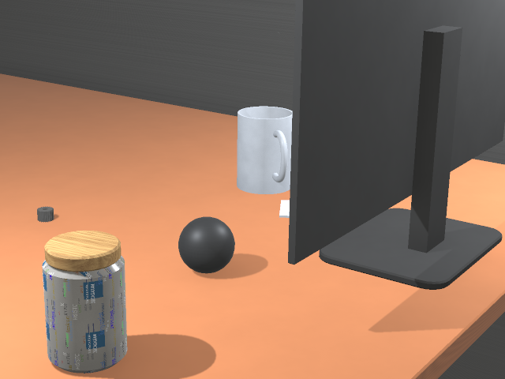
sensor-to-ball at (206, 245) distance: 1.044 m
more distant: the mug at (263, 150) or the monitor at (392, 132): the mug
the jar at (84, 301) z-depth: 0.826 m
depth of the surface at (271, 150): 1.344 m
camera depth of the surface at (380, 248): 1.139 m
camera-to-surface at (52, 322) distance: 0.844 m
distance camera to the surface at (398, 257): 1.113 m
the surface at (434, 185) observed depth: 1.106 m
